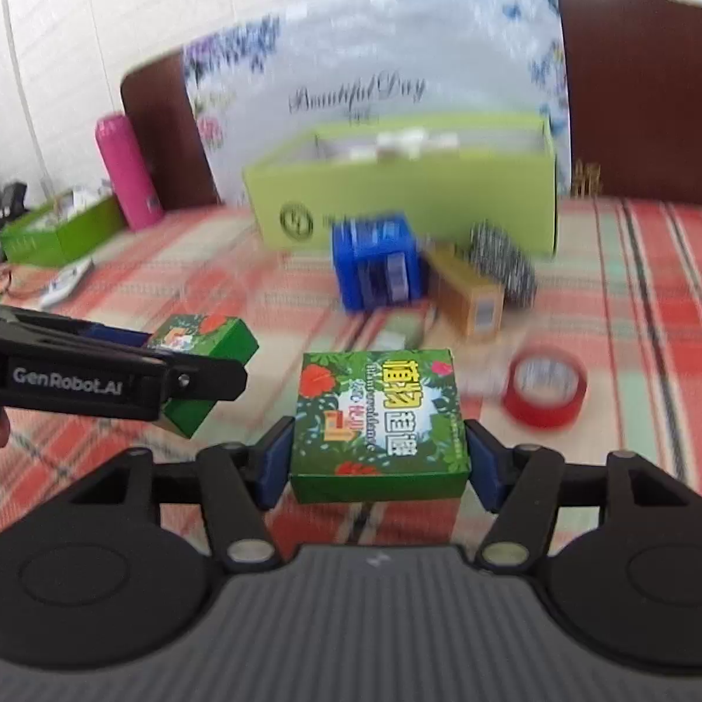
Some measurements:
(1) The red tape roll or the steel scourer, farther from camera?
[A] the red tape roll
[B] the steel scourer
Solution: B
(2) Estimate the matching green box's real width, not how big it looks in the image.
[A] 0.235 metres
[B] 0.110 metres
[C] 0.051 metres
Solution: C
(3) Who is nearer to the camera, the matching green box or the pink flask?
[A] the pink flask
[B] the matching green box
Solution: B
